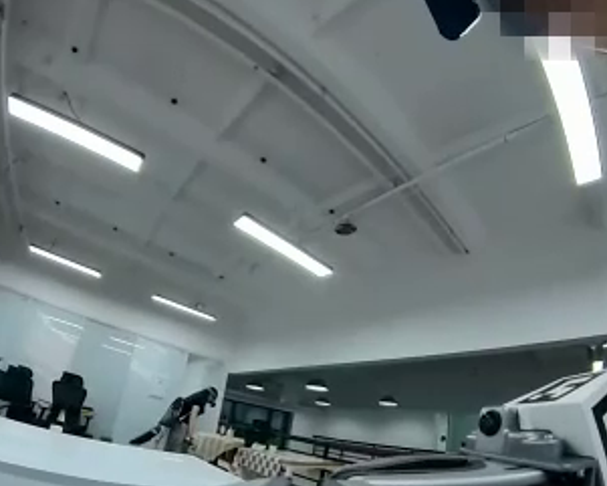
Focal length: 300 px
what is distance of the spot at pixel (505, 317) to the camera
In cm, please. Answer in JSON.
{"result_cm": 287.8}

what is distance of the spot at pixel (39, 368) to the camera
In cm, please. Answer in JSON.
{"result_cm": 385.1}

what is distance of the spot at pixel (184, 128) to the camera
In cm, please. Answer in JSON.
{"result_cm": 310.1}

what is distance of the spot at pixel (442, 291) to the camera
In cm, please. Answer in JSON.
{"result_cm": 355.9}

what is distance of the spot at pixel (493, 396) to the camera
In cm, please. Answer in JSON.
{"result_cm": 400.5}

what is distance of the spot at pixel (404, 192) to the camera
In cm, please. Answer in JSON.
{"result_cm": 302.3}

